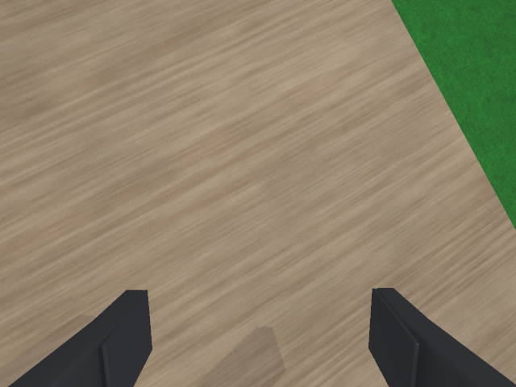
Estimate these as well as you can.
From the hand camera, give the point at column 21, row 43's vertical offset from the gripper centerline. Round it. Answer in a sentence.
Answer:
Moving 10 cm up aligns it.
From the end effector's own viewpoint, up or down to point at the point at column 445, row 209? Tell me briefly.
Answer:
Direction: up.
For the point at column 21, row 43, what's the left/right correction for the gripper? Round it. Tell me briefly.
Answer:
Something like 10 cm to the left.
